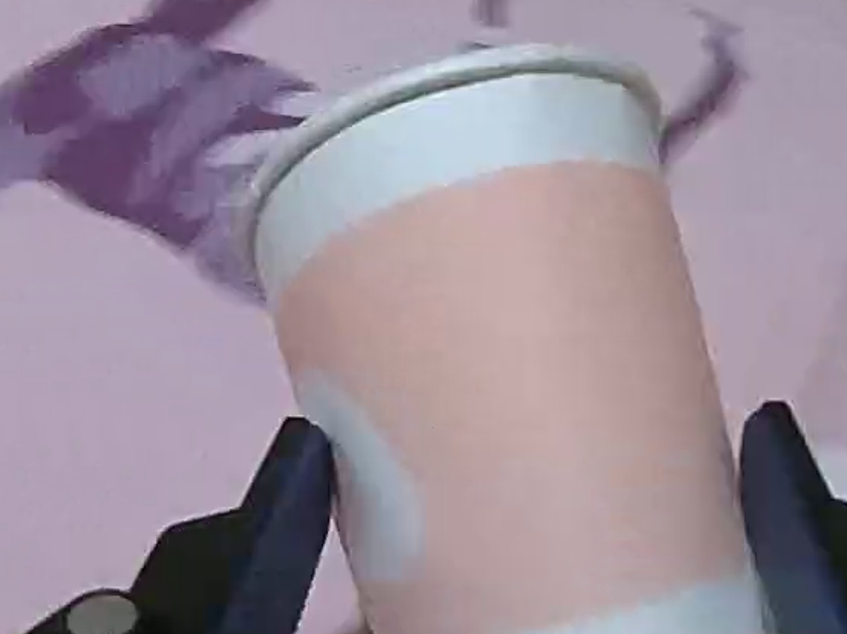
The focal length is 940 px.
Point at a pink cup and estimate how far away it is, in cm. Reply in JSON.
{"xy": [467, 261], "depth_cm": 10.5}
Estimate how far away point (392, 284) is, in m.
0.106
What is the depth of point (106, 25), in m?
0.231
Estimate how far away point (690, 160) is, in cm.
21.0
